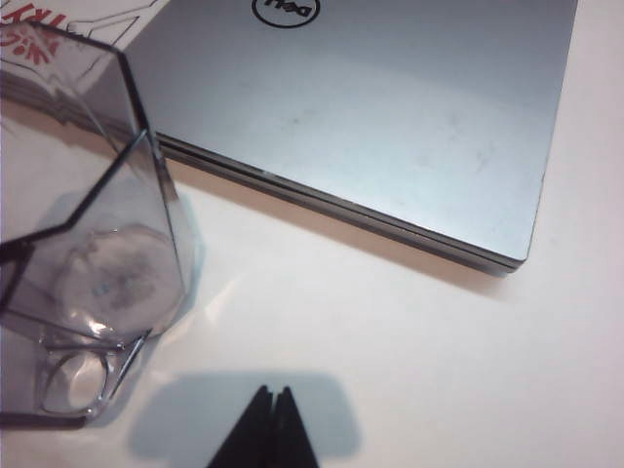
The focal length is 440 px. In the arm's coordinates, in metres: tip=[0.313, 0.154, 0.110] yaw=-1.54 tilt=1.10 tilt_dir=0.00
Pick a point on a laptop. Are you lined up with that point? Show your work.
Laptop: at (397, 117)
Going straight down, the gripper lands at: (280, 448)
Error right in the image ≈ 0.050 m
Error up in the image ≈ 0.150 m
Image right, in the arm's axes = (cos(yaw), sin(yaw)) = (cos(-1.54), sin(-1.54)) = (0.031, -1.000)
Image up, in the arm's axes = (-sin(yaw), cos(yaw)) = (1.000, 0.031)
Move = error right × image right + error up × image up = 0.050 × (0.031, -1.000) + 0.150 × (1.000, 0.031) = (0.152, -0.045) m
New position = tip + move = (0.313, 0.154) + (0.152, -0.045) = (0.465, 0.109) m
Distance to move = √(0.152² + (-0.045)²) = 0.159 m
Lined up (within 0.02 m)? 0.159 ≥ 0.02, so no
